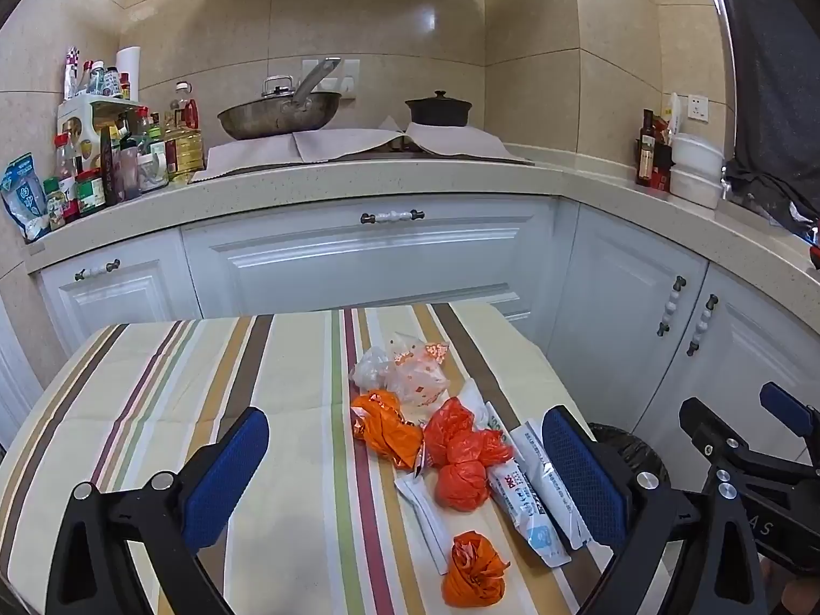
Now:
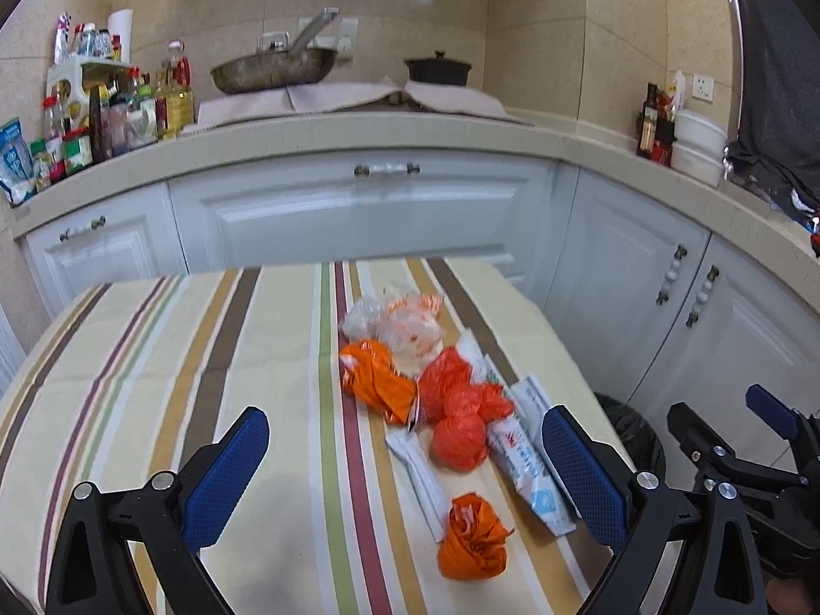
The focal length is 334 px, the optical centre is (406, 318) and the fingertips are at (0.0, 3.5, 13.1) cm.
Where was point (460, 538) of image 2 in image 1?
[461, 571]
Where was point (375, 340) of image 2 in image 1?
[384, 390]
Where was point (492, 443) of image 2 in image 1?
[492, 485]
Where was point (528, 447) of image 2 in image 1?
[526, 488]
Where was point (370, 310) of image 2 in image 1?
[379, 362]
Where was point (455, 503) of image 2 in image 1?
[456, 541]
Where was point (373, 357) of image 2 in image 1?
[382, 409]
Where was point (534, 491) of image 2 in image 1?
[531, 528]
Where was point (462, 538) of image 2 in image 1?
[462, 571]
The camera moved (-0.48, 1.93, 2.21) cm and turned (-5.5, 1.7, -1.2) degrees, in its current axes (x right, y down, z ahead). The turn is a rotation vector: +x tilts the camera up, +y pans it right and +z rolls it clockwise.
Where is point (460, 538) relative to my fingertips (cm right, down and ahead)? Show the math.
In image 1: (461, 571)
Lens distortion: too large to triangulate
Depth by eye ≈ 16.6 cm
Right of the camera ≈ 3.2 cm
Down from the camera ≈ 13.1 cm
From the fingertips = (right, down, depth) − fingertips = (3.2, 13.1, 16.6) − (0.0, 3.5, 13.1) = (3.2, 9.6, 3.5) cm
Would closing now pinch that exact spot? no
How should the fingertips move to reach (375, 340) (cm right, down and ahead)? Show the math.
In image 1: (384, 390)
Lens distortion: small
With the camera's turn undone = (384, 390) rotated by (5.5, -1.7, 1.2) degrees = (373, 357)
Disparity in y = 357 − 340 = 17 px
Pixels from centre = 357 − 318 = 39 px
Depth = (focal length × move down − pixels from centre × move ahead) ÷ disparity = (334 × 1.93 − 39 × 2.21) ÷ 17 = (644.62 − 86.19) ÷ 17 = 558.43 ÷ 17 = 32.8 cm
Right of the camera = (x − centre x) × depth ÷ focal length = (375 − 406) × 32.8 ÷ 334 = -3.0 cm
Down from the camera = (y − centre y) × depth ÷ focal length = (340 − 318) × 32.8 ÷ 334 = 2.2 cm
From the fingertips = (right, down, depth) − fingertips = (-3.0, 2.2, 32.8) − (0.0, 3.5, 13.1) = (-3.0, -1.3, 19.7) cm
Would closing now pinch that exact spot? no
